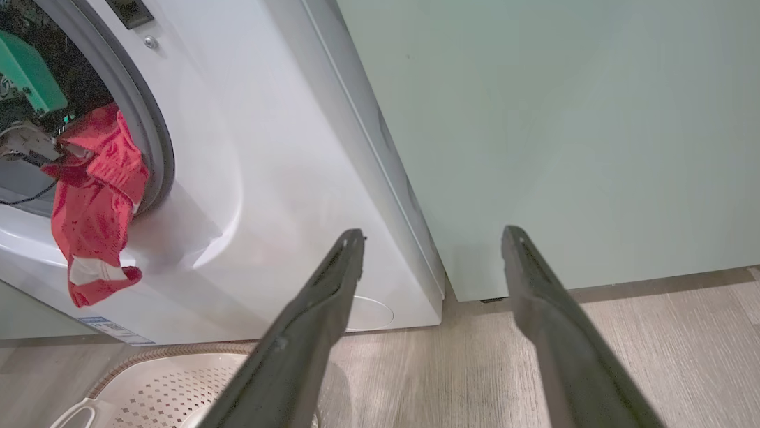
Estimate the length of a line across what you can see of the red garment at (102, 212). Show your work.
Actual span ≈ 17.0 cm
Edge pixels: (87, 114), (114, 291)
Span in the image = √((114 - 87)² + (291 - 114)²) = 179 px
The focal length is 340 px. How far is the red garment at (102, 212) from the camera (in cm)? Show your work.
Depth = focal length · actual span / span in the image = 340 · 17.0 / 179 = 32.3 cm
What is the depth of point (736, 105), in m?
0.24
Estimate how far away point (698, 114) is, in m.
0.25
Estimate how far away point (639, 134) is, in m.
0.26
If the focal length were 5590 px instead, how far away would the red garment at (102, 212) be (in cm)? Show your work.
Depth = focal length · actual span / span in the image = 5590 · 17.0 / 179 = 530.9 cm
